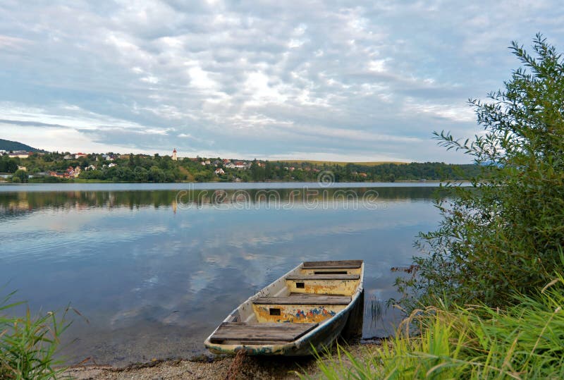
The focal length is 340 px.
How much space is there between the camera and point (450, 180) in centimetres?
654

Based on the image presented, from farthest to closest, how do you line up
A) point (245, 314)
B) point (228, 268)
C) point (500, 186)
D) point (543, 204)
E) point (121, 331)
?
point (228, 268) → point (121, 331) → point (245, 314) → point (500, 186) → point (543, 204)

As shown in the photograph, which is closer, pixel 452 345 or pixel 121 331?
pixel 452 345

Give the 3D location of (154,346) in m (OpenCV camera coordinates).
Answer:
(-3.96, 4.85, 10.57)

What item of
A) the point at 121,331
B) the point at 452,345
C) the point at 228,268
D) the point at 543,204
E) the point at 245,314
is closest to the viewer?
the point at 452,345

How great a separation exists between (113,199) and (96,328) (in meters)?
65.7

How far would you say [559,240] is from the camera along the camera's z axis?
4871 mm

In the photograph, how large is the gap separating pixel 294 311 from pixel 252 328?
2201 millimetres

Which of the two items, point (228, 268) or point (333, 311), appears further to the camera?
point (228, 268)

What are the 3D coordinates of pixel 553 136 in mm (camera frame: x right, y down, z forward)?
(3911, -773, 4926)

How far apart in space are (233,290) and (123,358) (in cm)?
691

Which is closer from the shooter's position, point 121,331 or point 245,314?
point 245,314

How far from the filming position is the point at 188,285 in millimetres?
17359

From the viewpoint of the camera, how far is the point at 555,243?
15.8 feet

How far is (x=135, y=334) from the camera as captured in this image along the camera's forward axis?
1153 centimetres

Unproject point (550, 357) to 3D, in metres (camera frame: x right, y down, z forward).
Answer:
(2.37, 1.47, 3.01)

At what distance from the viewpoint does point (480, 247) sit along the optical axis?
18.5 ft

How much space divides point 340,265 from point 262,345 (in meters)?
8.70

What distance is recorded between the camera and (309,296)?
11.0 meters

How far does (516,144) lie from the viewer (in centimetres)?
556

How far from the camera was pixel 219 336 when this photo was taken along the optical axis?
24.5 feet

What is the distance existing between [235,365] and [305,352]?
1.58m

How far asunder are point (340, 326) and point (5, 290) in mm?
17736
